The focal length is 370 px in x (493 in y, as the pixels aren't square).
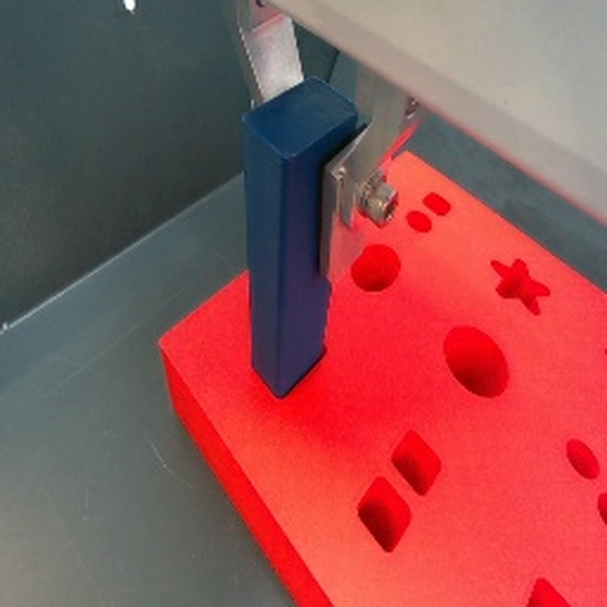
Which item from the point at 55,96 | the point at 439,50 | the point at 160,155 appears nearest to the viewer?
the point at 439,50

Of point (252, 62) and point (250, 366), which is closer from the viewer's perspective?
point (252, 62)

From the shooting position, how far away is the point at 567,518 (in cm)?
15.9

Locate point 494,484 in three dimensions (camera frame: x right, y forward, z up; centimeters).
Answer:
(8.8, 16.3, -6.1)

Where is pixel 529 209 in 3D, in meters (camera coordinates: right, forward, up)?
(0.198, 0.311, 0.060)

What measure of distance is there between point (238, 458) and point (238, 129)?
24.4 cm

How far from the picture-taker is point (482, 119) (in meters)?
0.07

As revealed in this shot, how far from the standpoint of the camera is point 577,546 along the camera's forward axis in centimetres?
15.3

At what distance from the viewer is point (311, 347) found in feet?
0.57

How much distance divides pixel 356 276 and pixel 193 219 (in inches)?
5.81

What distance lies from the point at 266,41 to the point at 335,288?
118mm

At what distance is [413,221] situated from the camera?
0.27 m

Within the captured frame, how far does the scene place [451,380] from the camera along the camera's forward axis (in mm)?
190

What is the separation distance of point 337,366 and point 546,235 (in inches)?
9.07

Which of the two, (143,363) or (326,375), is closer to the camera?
(326,375)

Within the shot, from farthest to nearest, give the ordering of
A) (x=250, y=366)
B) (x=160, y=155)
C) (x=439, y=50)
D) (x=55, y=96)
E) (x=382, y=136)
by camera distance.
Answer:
(x=160, y=155)
(x=55, y=96)
(x=250, y=366)
(x=382, y=136)
(x=439, y=50)

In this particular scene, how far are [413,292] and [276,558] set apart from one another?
5.21 inches

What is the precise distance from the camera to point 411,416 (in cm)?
17.7

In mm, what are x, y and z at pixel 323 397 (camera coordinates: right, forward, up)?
(13, 178, -34)

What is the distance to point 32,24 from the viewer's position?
20.7 centimetres

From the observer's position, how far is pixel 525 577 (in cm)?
14.5

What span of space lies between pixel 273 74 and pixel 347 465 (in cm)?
12.1

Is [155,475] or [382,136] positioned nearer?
[382,136]
